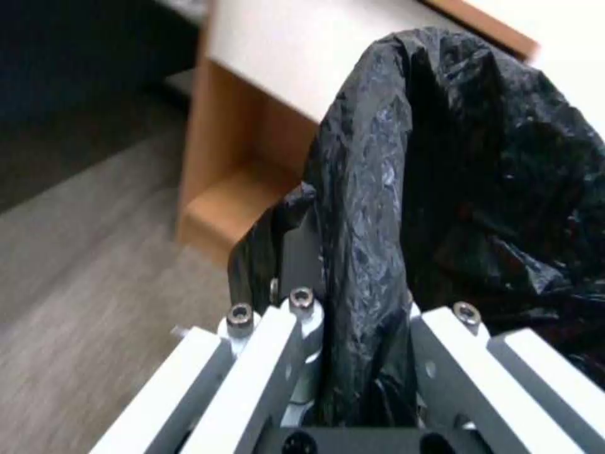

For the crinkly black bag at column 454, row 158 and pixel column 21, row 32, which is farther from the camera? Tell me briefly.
Pixel column 21, row 32.
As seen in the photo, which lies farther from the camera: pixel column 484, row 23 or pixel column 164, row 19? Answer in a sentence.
Pixel column 164, row 19 is further away.
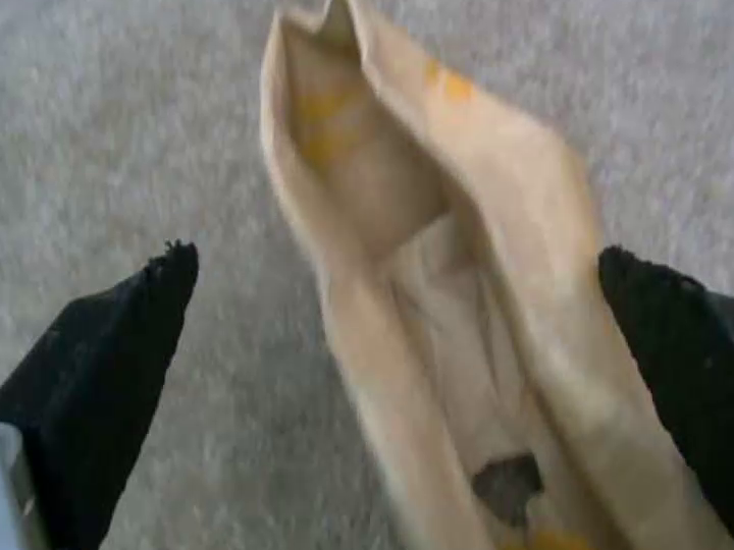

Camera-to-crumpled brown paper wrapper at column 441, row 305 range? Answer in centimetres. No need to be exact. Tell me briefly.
About 16 centimeters.
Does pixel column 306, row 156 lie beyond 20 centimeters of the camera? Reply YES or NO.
NO
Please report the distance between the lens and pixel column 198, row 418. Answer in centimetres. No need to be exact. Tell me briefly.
Roughly 16 centimeters from the viewpoint.
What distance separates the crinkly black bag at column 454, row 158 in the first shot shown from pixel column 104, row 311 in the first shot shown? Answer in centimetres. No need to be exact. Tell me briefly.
Estimated: 49 centimeters.
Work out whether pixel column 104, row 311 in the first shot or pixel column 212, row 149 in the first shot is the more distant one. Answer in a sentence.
My answer is pixel column 212, row 149 in the first shot.
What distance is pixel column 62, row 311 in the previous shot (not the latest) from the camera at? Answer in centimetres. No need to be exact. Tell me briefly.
Around 43 centimeters.
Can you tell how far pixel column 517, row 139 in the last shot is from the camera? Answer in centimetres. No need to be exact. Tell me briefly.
Approximately 13 centimeters.
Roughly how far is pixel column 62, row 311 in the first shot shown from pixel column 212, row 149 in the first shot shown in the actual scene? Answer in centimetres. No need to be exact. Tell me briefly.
About 29 centimeters apart.
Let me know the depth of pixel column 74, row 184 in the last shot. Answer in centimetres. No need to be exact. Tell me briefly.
Roughly 19 centimeters.
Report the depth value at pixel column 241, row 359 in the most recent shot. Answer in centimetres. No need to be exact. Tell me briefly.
Depth: 16 centimeters.
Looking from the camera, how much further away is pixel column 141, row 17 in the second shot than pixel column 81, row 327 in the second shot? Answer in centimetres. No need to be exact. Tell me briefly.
14 centimeters more distance.
